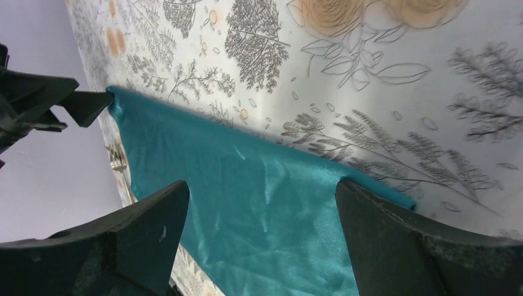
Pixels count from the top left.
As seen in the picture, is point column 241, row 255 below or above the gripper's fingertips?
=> below
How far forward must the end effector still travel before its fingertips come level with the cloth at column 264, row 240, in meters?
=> 0.006
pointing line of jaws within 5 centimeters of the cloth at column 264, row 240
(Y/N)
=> N
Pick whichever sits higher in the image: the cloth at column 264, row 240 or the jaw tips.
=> the jaw tips
